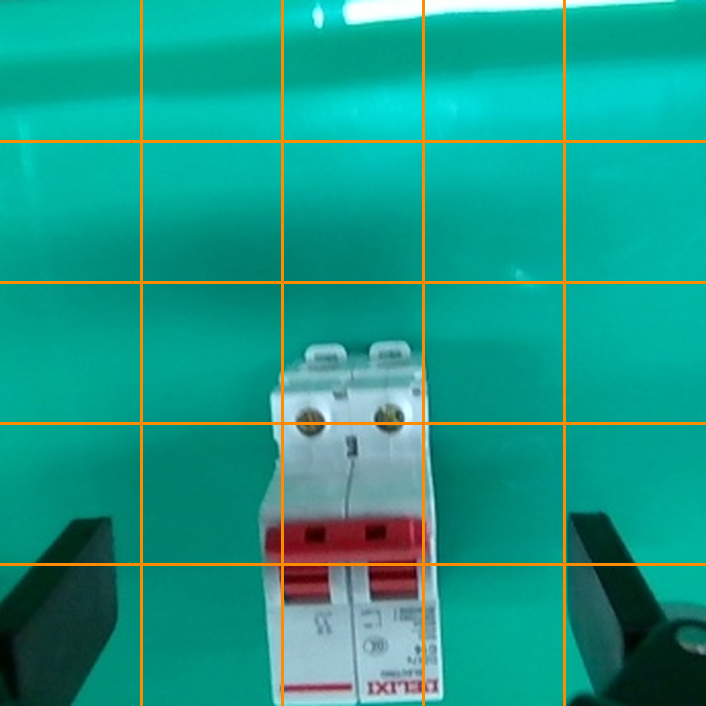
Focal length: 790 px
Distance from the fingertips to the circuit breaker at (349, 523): 9 mm.
